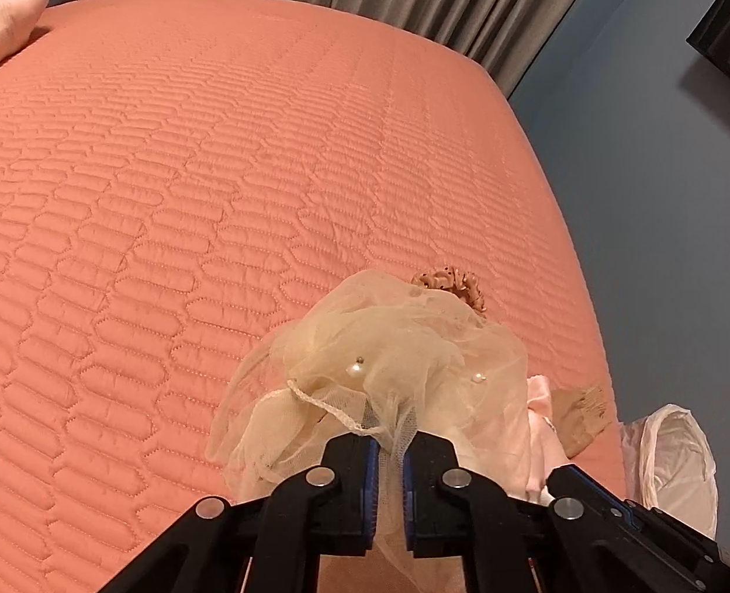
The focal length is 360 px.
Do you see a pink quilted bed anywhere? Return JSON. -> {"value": true}
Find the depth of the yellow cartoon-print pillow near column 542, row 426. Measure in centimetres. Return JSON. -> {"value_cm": null}
